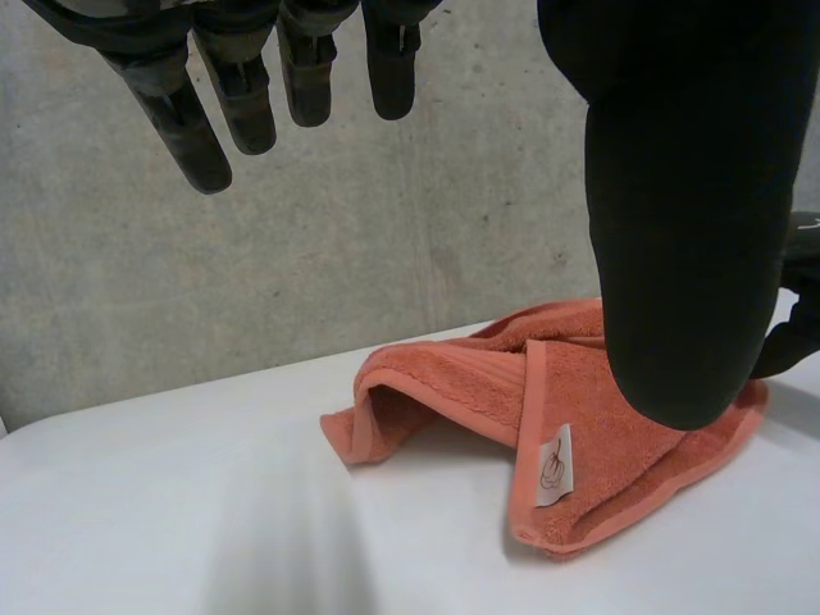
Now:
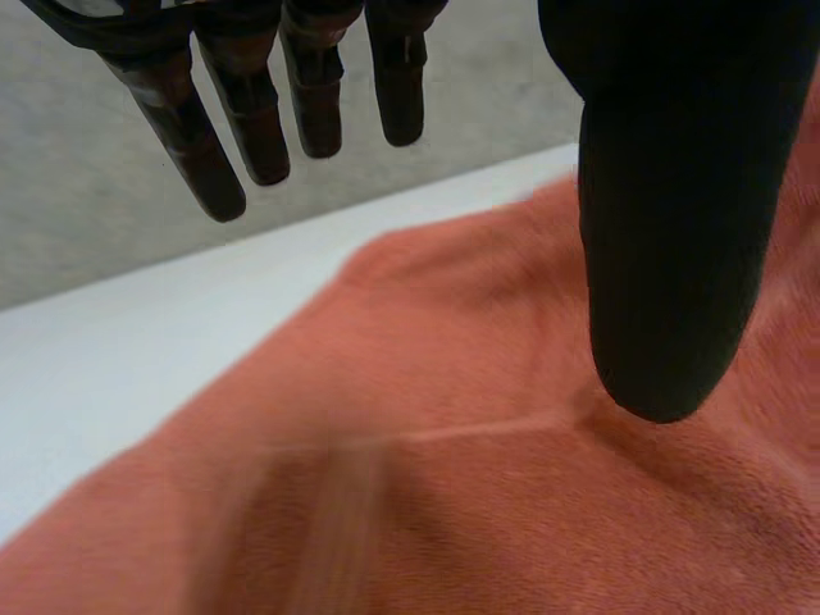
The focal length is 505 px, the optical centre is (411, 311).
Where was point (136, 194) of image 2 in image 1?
[304, 296]
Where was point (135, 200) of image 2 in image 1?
[302, 302]
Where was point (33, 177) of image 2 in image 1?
[229, 278]
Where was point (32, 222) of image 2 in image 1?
[220, 314]
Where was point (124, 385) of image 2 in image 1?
[292, 487]
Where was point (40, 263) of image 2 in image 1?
[219, 349]
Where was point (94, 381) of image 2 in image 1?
[265, 477]
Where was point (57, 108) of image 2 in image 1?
[257, 224]
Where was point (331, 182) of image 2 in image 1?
[473, 297]
